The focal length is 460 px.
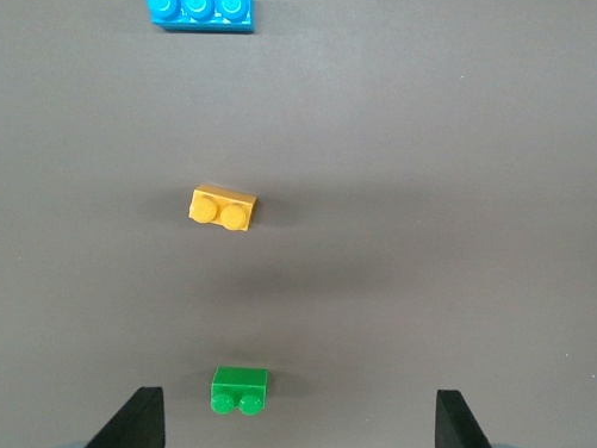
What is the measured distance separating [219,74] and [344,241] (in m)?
0.229

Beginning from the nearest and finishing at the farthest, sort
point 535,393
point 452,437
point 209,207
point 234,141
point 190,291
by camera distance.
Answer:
1. point 452,437
2. point 209,207
3. point 234,141
4. point 190,291
5. point 535,393

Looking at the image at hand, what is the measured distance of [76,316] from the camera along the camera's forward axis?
1.840 ft

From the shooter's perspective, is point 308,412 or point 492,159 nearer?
point 492,159

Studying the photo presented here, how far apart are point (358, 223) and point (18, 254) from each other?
1.269ft

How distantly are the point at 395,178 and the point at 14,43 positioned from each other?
41.9 centimetres

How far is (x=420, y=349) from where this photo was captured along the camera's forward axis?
0.573 m

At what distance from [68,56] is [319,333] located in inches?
16.17

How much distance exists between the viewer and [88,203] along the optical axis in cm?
52.8

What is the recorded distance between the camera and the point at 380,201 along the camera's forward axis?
0.527 metres

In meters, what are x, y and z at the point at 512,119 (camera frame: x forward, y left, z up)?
(0.503, -0.242, 0.118)

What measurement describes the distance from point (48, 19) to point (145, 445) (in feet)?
1.573

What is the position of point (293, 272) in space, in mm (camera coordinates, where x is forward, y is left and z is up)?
(547, 5, -57)

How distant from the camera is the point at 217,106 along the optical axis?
50.2 centimetres

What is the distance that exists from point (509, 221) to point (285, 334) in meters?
0.302

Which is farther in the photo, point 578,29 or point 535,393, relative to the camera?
point 535,393

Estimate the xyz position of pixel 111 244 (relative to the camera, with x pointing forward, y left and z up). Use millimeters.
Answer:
(539, 212, -24)

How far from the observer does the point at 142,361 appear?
57.6 centimetres

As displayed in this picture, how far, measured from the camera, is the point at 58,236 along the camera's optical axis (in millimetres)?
537

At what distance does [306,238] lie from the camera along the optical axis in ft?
1.764

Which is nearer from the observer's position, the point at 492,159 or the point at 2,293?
the point at 492,159

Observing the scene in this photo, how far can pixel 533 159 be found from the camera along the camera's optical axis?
1.685 ft

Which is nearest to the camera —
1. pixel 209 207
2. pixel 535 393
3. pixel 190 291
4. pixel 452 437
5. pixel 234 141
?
pixel 452 437
